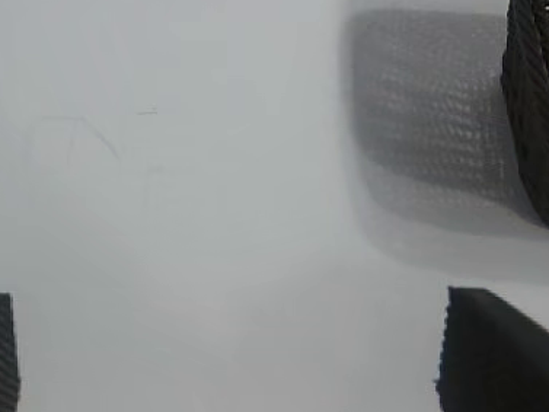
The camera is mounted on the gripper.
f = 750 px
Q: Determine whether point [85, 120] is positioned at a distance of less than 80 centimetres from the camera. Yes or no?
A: Yes
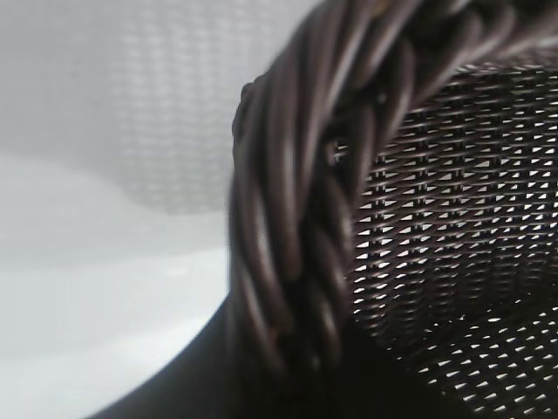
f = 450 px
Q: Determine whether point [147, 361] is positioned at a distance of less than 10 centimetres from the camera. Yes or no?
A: No
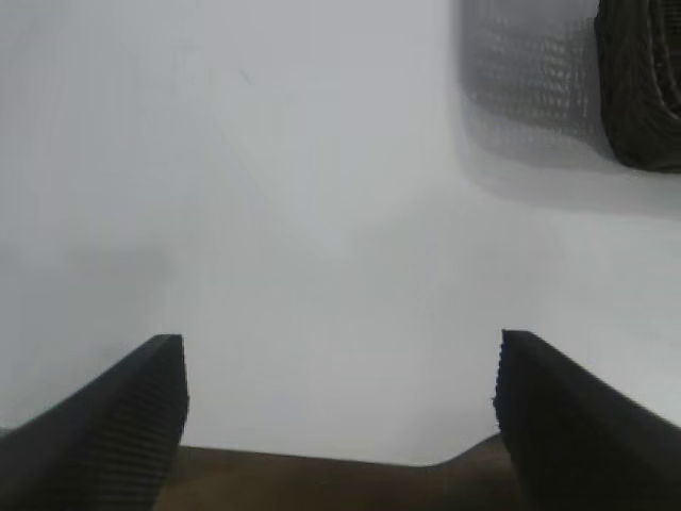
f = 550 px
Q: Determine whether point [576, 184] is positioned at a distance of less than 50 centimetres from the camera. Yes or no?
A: Yes
